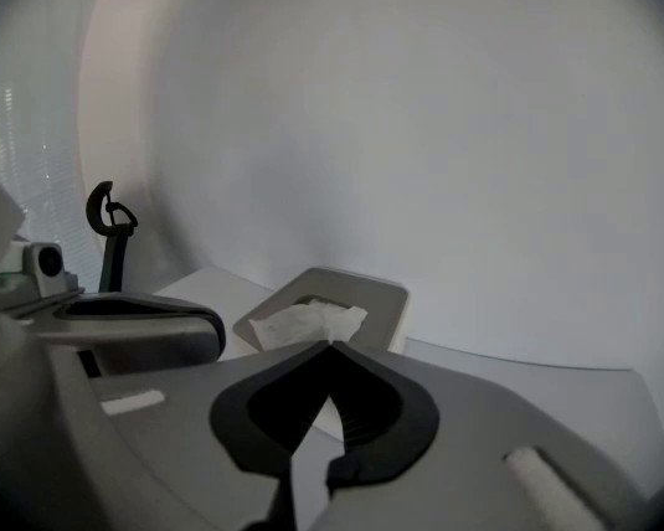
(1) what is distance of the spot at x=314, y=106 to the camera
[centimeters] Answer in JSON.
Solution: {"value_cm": 15.3}
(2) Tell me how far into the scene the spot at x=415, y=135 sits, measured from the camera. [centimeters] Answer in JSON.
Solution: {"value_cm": 12.8}
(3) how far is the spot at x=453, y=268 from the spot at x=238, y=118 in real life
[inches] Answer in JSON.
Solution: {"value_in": 13.0}
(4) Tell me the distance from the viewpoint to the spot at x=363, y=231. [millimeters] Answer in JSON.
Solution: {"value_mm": 193}
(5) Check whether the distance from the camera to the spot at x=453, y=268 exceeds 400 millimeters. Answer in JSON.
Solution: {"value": false}
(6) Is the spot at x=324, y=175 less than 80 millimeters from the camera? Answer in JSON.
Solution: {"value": false}
